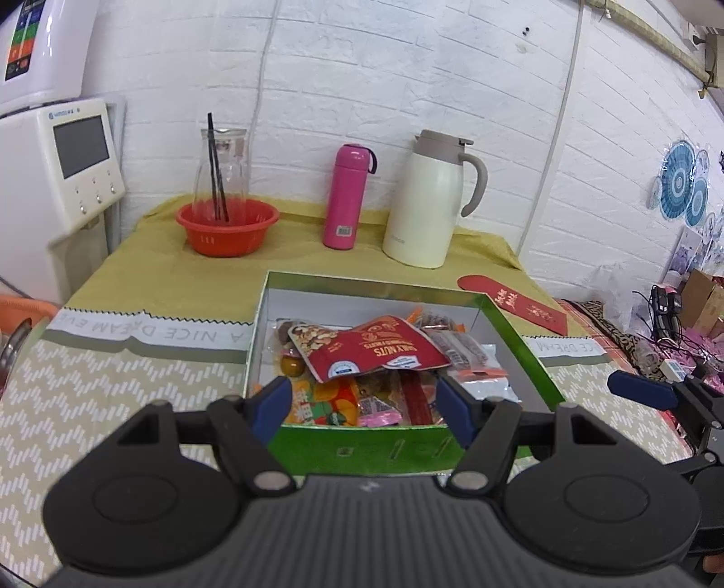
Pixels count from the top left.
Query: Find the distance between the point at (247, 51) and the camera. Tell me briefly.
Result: 469 mm.
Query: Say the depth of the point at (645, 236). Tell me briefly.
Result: 885 mm, roughly.
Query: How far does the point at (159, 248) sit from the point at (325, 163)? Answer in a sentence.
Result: It's about 353 mm.
